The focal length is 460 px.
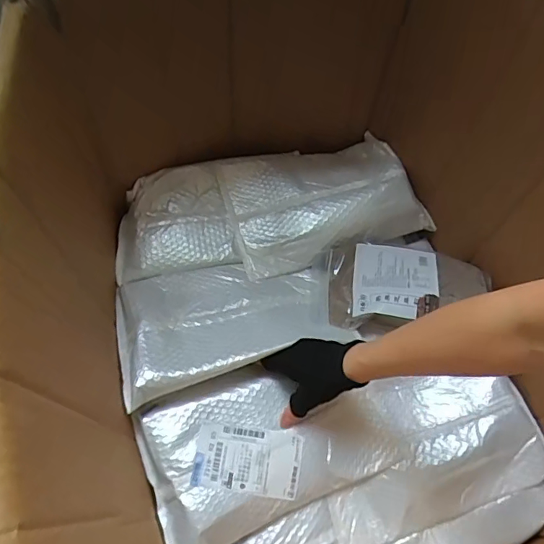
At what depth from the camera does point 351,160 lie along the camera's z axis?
767mm

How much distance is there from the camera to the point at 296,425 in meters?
0.59

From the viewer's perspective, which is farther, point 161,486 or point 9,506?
point 161,486

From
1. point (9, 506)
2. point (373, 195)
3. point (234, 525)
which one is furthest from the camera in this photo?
point (373, 195)

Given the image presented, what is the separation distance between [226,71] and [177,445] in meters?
0.52

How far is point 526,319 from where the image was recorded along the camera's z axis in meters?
0.35

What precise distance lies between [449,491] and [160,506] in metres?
0.36

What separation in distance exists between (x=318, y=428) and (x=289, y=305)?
17.1 centimetres

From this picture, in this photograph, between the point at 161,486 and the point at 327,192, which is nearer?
the point at 161,486

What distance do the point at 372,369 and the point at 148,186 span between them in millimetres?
424

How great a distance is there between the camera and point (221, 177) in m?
0.73

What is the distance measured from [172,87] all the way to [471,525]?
73.0 cm

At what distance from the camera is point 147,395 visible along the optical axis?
0.54 meters

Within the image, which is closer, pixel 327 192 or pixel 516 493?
pixel 516 493

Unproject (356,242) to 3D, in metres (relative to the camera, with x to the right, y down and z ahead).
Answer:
(0.131, -0.046, 0.719)

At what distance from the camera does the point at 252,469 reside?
549 millimetres

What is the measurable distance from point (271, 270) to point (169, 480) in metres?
0.32

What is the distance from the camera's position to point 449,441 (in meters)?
0.61

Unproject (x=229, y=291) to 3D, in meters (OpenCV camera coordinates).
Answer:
(-0.061, 0.028, 0.655)

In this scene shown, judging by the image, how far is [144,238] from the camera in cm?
67.0

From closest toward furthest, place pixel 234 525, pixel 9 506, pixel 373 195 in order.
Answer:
pixel 9 506 → pixel 234 525 → pixel 373 195

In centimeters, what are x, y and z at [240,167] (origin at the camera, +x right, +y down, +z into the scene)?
(-5.1, -16.9, 74.6)

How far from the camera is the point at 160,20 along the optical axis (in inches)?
23.35
